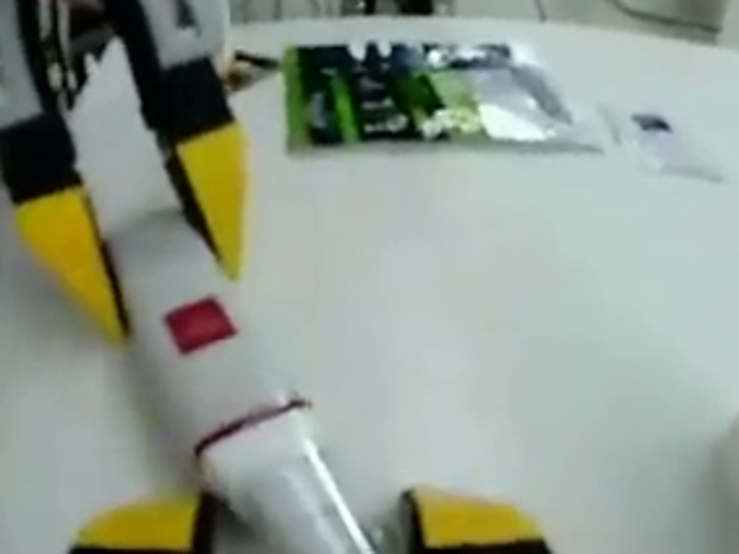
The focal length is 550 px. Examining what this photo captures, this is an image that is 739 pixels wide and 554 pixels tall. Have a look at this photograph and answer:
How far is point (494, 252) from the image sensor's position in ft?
0.637

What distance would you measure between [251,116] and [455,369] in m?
0.166

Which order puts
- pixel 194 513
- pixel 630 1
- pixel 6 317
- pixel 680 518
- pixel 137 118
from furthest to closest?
pixel 630 1 → pixel 137 118 → pixel 6 317 → pixel 680 518 → pixel 194 513

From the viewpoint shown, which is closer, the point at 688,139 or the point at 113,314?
the point at 113,314

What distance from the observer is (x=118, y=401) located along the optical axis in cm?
14.1

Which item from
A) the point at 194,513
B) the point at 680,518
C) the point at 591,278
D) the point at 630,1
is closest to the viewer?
the point at 194,513

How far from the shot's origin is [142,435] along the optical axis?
135 millimetres

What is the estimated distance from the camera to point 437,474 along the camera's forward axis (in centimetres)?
13.4

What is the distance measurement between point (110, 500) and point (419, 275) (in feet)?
0.389

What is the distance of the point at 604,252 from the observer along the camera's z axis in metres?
0.198

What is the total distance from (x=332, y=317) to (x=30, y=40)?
0.124 metres

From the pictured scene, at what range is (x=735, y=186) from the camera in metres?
0.241

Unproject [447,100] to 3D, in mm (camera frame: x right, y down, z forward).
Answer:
(41, -89, 267)

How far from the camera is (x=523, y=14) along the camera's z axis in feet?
5.859

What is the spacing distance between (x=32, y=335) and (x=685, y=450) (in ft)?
0.682

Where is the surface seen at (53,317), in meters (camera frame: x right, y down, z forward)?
(-0.104, 0.015, 0.159)

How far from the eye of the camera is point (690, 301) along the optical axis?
0.181 m

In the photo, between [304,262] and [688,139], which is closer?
[304,262]

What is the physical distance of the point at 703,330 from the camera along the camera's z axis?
0.561ft

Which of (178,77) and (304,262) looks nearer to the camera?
(178,77)

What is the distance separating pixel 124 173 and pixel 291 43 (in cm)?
15.9

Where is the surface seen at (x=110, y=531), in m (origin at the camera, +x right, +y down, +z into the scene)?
(-0.045, 0.047, 0.083)

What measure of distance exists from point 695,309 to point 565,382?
0.070 meters
